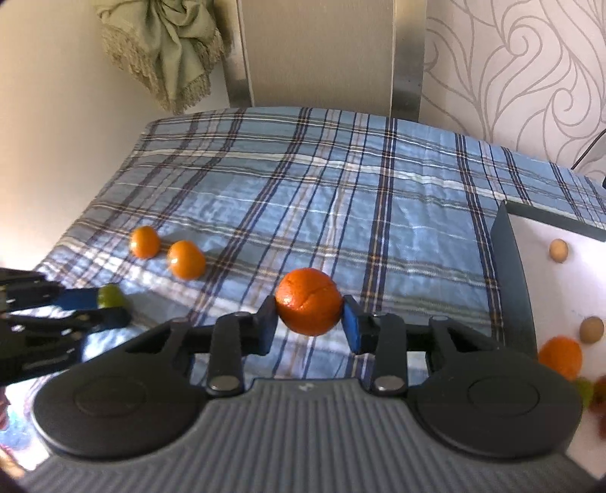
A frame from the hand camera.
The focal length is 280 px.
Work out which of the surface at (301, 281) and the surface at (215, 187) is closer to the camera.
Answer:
The surface at (301, 281).
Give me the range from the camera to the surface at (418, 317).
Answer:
18.8 centimetres.
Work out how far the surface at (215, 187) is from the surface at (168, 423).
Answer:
30.9 centimetres.
